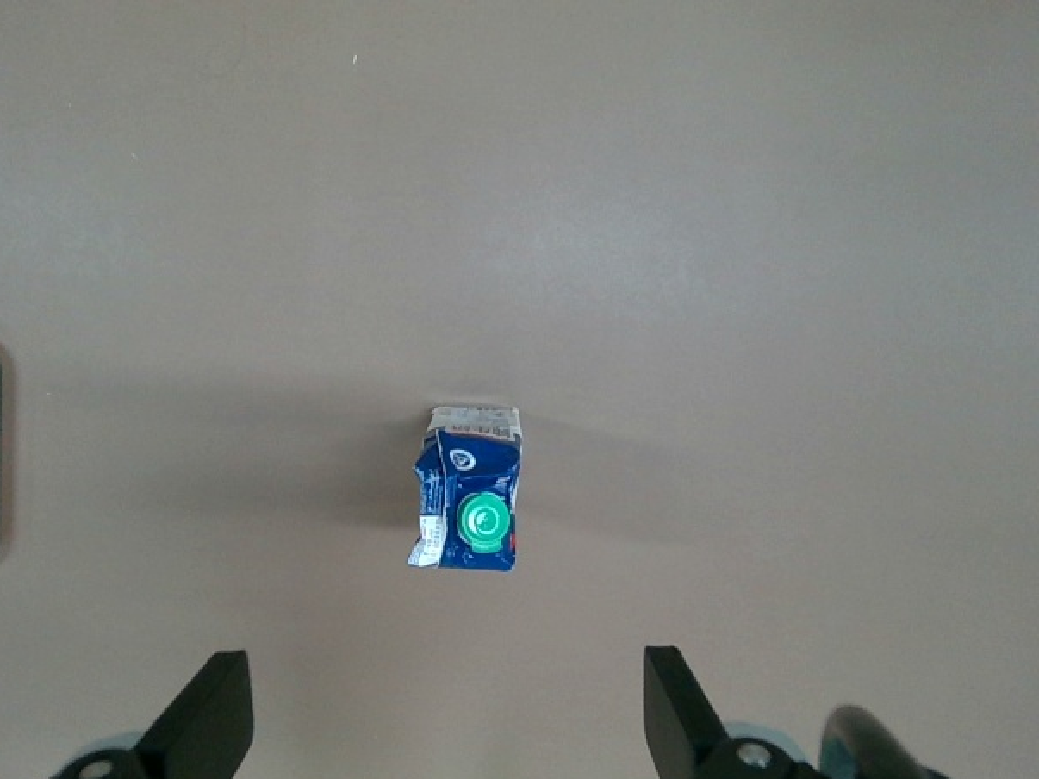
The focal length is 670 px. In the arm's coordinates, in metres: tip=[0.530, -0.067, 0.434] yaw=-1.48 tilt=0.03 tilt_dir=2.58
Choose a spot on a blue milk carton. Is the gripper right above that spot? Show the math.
Blue milk carton: at (471, 461)
Going straight down, the gripper lands at: (479, 450)
Offset right in the picture ≈ -0.004 m
Offset up in the picture ≈ -0.005 m
Picture right, in the arm's axes = (cos(yaw), sin(yaw)) = (cos(-1.48), sin(-1.48)) = (0.091, -0.996)
Picture up, in the arm's axes = (-sin(yaw), cos(yaw)) = (0.996, 0.091)
Move = offset right × picture right + offset up × picture up = -0.004 × (0.091, -0.996) + (-0.005) × (0.996, 0.091) = (-0.005, 0.004) m
Goal = tip + move = (0.530, -0.067) + (-0.005, 0.004) = (0.525, -0.063) m
Length of the move = √((-0.005)² + 0.004²) = 0.006 m
Lined up (within 0.02 m)? 0.006 < 0.02, so yes
